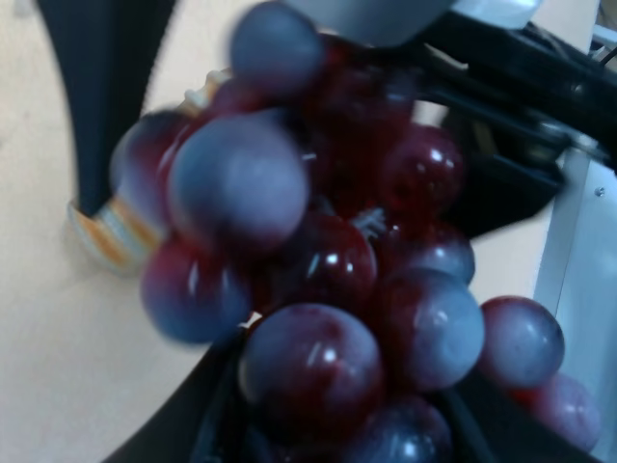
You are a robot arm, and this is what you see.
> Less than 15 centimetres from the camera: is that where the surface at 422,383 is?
Yes.
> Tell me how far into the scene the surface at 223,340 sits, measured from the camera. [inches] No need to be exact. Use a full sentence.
The range from the camera to the surface at 223,340 is 4 inches.
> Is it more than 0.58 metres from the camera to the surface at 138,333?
No.
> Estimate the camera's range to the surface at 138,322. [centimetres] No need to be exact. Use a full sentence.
Measured from the camera, the surface at 138,322 is 36 centimetres away.
